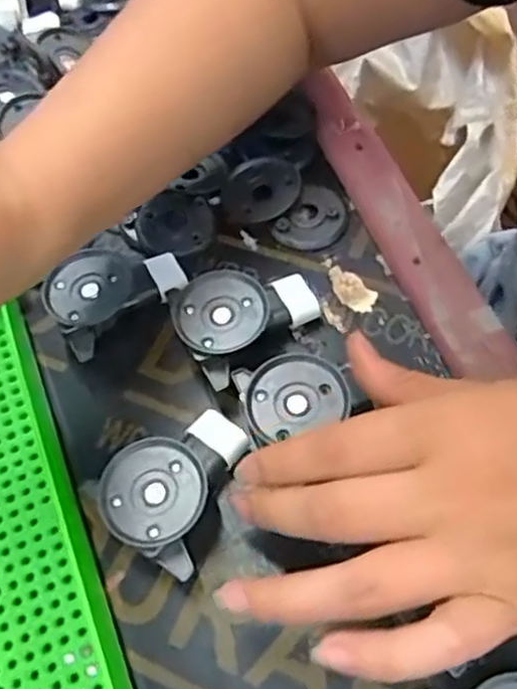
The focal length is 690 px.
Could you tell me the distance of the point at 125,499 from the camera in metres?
0.276

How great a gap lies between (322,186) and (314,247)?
0.131 ft

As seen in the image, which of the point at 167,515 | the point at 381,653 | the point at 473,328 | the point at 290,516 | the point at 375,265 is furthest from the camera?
the point at 375,265

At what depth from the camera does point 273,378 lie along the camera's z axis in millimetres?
294

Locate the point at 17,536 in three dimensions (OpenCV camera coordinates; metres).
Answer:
(-0.100, 0.080, 0.288)

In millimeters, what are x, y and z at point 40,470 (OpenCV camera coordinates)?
(-95, 55, 301)

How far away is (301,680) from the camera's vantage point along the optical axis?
0.265 metres

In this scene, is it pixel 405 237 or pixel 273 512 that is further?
pixel 405 237

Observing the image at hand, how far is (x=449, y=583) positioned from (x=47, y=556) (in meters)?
0.161

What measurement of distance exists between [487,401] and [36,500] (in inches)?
7.41

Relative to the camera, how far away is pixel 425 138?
0.767 metres

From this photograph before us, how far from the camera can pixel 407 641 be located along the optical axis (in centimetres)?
20.0

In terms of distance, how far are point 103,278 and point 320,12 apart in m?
0.170

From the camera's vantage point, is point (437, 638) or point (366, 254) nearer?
point (437, 638)

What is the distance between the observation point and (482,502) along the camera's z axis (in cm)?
20.6

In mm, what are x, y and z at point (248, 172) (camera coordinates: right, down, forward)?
(-5, -95, 376)

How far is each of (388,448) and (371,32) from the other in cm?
22.3

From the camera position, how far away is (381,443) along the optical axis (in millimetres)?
226

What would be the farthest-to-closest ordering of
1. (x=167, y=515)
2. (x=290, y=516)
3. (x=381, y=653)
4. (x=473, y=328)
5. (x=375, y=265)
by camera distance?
(x=375, y=265) → (x=473, y=328) → (x=167, y=515) → (x=290, y=516) → (x=381, y=653)

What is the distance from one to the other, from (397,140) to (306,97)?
44.0 centimetres

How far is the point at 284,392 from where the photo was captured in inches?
11.47

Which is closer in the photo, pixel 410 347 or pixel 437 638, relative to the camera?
pixel 437 638

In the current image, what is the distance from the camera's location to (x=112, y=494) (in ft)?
0.912
